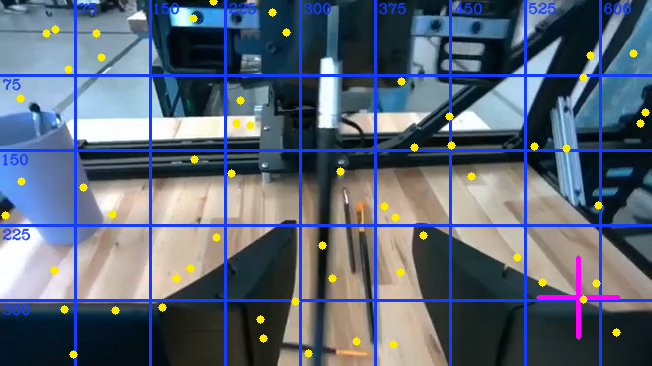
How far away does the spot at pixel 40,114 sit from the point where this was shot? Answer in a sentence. I'd say 33 cm.
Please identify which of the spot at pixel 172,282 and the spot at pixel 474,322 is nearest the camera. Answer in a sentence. The spot at pixel 474,322 is closest.
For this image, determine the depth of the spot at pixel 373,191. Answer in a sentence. It's about 46 cm away.
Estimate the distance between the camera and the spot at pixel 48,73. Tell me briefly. 298 cm or so.
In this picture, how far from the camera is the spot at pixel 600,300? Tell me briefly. Approximately 33 cm.
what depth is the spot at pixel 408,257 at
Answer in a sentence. I'd say 37 cm.
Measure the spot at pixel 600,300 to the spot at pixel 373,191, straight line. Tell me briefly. 27 cm
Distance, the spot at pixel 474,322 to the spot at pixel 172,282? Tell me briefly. Looks like 33 cm.
